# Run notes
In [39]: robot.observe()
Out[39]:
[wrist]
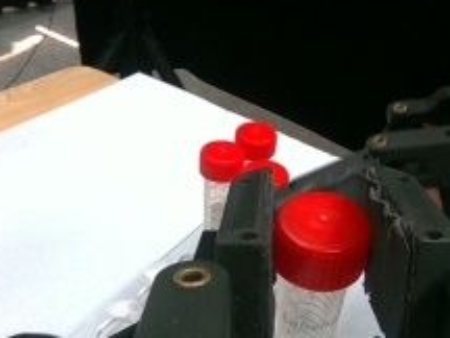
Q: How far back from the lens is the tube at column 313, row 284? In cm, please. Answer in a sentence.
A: The estimated depth of the tube at column 313, row 284 from the camera is 9.0 cm.
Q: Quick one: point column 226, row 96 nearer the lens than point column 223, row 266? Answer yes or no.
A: No
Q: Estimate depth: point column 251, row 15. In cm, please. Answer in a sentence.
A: The distance from the camera to point column 251, row 15 is 120.6 cm.
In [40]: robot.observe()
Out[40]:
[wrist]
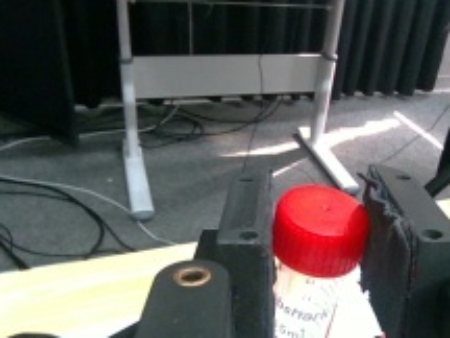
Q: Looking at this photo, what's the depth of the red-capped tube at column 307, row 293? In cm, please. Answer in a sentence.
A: The distance from the camera to the red-capped tube at column 307, row 293 is 9.5 cm.
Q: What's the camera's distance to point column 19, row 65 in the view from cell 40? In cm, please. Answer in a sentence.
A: Point column 19, row 65 in the view from cell 40 sits 155.5 cm from the camera.
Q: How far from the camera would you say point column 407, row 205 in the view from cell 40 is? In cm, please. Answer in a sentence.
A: Relative to the camera, point column 407, row 205 in the view from cell 40 sits at a depth of 8.2 cm.
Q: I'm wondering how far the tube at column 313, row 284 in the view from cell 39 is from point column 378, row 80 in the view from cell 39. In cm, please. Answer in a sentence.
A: The vector from point column 378, row 80 in the view from cell 39 to the tube at column 313, row 284 in the view from cell 39 has a length of 104.7 cm.
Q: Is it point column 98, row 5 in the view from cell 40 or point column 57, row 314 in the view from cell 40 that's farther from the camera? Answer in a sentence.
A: Of point column 98, row 5 in the view from cell 40 and point column 57, row 314 in the view from cell 40, the camera is farther from point column 98, row 5 in the view from cell 40.
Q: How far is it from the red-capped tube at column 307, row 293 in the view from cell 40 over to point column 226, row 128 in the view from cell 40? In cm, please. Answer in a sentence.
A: The distance of the red-capped tube at column 307, row 293 in the view from cell 40 from point column 226, row 128 in the view from cell 40 is about 190.2 cm.
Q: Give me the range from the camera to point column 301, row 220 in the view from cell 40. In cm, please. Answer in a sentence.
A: Along the camera's viewing axis, point column 301, row 220 in the view from cell 40 is 9.3 cm out.
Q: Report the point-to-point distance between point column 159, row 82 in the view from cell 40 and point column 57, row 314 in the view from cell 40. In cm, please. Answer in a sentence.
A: The Euclidean distance from point column 159, row 82 in the view from cell 40 to point column 57, row 314 in the view from cell 40 measures 132.5 cm.
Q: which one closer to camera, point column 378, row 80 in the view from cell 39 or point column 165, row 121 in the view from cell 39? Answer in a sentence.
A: Looking at point column 378, row 80 in the view from cell 39 and point column 165, row 121 in the view from cell 39, what sits nearer the lens is point column 165, row 121 in the view from cell 39.
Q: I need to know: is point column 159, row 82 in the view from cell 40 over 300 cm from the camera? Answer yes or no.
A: No
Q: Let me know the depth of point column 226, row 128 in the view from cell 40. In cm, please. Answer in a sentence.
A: The distance between the lens and point column 226, row 128 in the view from cell 40 is 198.7 cm.
